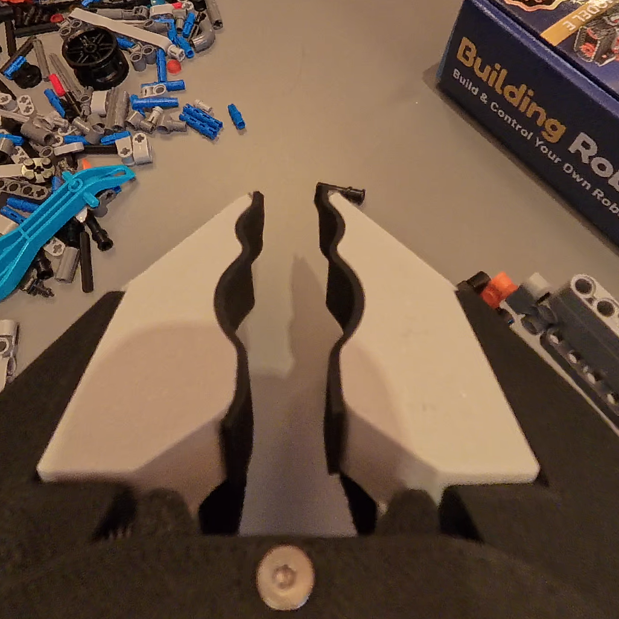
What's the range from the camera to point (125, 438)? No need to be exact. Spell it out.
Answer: Seven centimetres
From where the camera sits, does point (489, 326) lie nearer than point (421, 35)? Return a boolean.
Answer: True
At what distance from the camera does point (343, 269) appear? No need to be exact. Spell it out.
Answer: Ten centimetres
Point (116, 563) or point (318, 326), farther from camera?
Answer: Point (318, 326)
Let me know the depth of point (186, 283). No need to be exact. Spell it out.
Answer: Nine centimetres
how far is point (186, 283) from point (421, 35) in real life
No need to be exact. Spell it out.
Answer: Twenty-five centimetres
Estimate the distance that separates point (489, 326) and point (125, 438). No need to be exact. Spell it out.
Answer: Six centimetres
